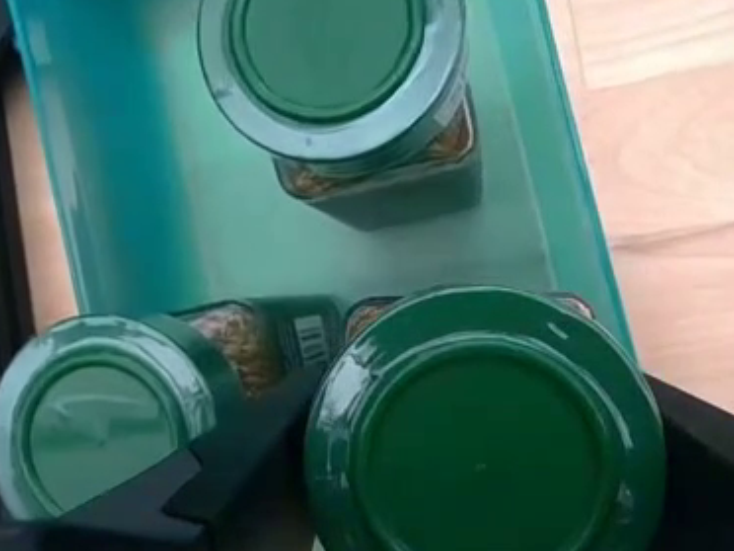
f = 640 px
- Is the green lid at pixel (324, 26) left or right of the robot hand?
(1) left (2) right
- 1
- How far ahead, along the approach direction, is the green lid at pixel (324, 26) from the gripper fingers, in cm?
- 1.1 centimetres
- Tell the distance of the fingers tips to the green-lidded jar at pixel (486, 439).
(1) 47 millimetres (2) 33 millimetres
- 2
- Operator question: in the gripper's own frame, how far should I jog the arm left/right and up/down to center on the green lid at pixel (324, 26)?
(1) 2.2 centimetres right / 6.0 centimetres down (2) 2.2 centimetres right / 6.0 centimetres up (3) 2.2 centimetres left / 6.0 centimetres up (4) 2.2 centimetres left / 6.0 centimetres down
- 3
